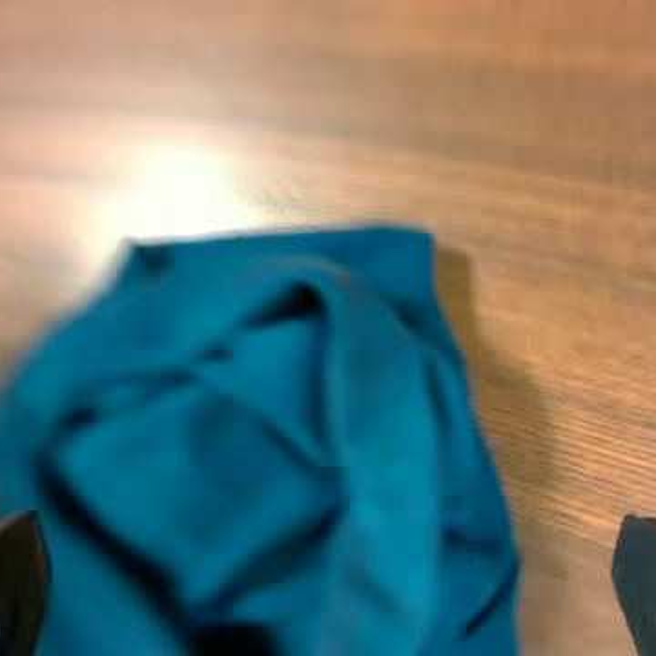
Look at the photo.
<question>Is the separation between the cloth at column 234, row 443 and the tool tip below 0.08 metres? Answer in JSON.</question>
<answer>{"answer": false}</answer>
